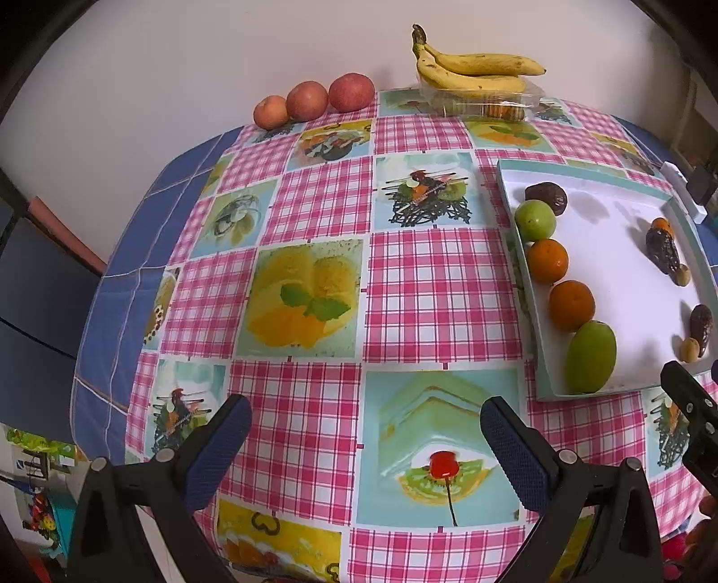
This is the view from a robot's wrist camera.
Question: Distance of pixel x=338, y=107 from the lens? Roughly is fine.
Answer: roughly 348 millimeters

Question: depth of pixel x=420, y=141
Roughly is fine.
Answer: roughly 277 millimeters

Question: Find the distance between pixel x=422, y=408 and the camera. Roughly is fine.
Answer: roughly 174 millimeters

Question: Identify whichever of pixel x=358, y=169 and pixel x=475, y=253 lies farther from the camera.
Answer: pixel x=358, y=169

